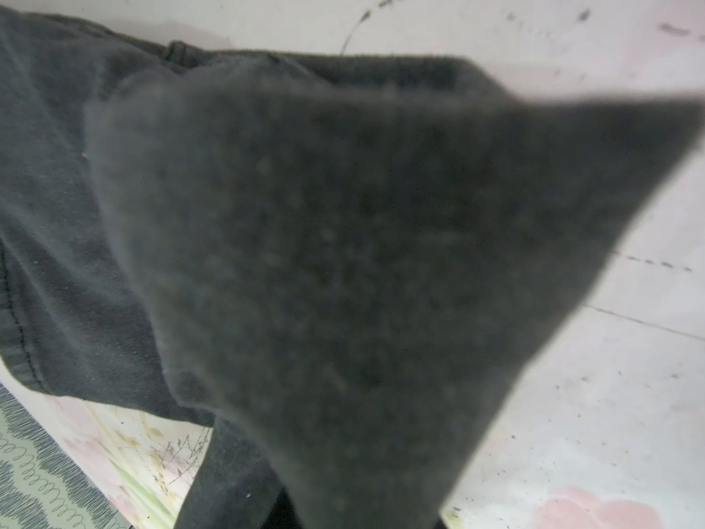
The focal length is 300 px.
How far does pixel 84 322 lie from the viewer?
0.157 metres

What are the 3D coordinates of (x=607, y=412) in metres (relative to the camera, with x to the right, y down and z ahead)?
(0.097, 0.053, 0.115)

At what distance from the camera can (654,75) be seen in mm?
74

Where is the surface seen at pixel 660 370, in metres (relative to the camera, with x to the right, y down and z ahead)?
(0.104, 0.033, 0.102)

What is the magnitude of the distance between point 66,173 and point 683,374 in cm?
24.5

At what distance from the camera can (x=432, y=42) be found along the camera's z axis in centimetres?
8.5

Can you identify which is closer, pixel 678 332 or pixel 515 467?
pixel 678 332

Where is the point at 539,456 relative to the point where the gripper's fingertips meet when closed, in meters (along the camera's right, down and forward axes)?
(0.085, 0.030, 0.039)

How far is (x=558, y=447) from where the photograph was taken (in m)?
0.129

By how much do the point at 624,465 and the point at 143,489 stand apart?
0.485 metres

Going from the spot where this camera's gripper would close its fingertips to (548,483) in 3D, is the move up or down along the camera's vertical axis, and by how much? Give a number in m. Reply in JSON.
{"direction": "down", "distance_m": 0.044}

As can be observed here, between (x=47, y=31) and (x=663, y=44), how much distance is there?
191mm

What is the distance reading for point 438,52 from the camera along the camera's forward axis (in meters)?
0.086

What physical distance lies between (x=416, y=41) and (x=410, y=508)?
0.130 m

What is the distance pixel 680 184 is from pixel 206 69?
0.490ft

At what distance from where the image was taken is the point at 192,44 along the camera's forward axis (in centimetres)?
10.5

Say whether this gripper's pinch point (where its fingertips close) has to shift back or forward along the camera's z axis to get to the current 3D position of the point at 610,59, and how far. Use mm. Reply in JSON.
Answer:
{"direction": "back", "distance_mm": 20}

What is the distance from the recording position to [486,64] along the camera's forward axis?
84mm

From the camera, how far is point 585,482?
132mm

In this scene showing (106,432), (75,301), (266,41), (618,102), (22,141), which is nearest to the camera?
(618,102)

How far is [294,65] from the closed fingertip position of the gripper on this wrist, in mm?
112

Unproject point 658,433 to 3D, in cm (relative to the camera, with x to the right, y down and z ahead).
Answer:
(11.3, 5.8, 11.2)

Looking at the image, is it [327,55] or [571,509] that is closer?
[327,55]

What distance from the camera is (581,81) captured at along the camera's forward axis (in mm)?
79

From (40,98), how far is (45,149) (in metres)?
0.020

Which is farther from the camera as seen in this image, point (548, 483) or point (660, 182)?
point (548, 483)

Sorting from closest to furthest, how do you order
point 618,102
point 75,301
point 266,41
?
1. point 618,102
2. point 266,41
3. point 75,301
